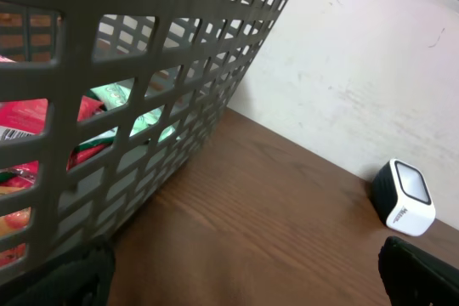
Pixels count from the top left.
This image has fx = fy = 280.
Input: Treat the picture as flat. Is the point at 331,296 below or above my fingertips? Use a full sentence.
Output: In the picture, the point at 331,296 is below the fingertips.
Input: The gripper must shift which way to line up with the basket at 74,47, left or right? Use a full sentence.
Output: Compared with the jaws, the basket at 74,47 is off to the left.
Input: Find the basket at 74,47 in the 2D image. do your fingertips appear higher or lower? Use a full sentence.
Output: The fingertips are lower in the 2D image.
